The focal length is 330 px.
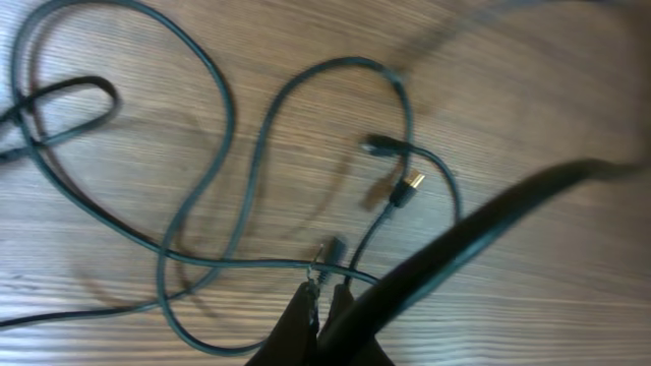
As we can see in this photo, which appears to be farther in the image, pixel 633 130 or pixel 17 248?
pixel 633 130

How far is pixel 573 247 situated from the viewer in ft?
1.308

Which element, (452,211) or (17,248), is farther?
(452,211)

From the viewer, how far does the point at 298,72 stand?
27.0 cm

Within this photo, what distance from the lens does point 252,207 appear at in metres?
0.269

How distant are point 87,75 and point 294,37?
0.493ft

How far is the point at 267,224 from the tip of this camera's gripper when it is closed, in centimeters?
18.5

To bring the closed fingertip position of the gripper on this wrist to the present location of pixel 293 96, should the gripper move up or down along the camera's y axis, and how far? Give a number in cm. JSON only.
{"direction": "up", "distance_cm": 10.6}

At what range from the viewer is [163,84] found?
0.238 m

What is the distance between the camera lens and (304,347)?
6.1 centimetres

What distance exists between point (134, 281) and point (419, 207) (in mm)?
251

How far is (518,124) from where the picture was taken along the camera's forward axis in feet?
1.152

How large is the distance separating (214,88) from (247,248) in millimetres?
129

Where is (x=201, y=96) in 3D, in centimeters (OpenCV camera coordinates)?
(-9.4, -6.6, 24.8)

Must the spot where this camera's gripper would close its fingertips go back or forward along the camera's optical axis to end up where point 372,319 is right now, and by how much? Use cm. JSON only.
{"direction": "back", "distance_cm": 2.7}

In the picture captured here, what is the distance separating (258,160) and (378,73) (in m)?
0.131

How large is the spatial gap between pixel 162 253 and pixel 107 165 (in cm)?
7.5

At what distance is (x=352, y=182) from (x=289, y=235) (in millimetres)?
72

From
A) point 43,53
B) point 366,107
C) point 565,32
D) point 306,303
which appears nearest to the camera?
point 306,303

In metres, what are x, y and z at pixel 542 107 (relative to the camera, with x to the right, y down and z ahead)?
(0.238, -0.085, 0.360)

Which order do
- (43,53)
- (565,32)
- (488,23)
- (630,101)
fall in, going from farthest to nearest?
(630,101)
(565,32)
(488,23)
(43,53)

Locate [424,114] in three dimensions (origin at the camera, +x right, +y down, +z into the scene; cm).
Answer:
(9.3, -6.6, 31.2)

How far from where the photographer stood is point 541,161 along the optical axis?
36.8 centimetres

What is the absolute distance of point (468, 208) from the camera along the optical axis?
0.340 meters

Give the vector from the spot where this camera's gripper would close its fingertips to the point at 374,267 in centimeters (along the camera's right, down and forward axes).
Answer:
(4.7, 4.5, 21.6)

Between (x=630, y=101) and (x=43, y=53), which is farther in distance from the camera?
(x=630, y=101)

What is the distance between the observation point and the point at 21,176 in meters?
0.217
